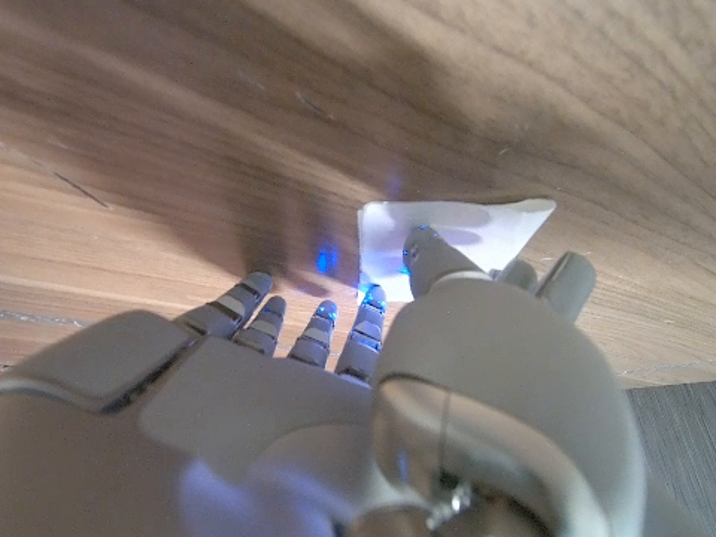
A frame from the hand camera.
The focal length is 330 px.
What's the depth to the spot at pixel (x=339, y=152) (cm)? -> 11.2 centimeters or so.
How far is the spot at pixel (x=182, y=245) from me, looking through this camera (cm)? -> Roughly 14.4 centimeters.
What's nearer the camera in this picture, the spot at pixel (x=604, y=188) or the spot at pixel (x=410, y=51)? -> The spot at pixel (x=410, y=51) is closer.
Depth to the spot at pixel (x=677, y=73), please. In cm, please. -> It's roughly 10.3 centimeters from the lens.
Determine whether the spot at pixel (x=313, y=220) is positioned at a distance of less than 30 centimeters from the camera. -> yes
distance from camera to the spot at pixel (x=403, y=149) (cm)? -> Its depth is about 11.4 centimeters.
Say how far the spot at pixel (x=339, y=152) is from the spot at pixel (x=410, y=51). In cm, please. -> Best guess: 3.4 centimeters.
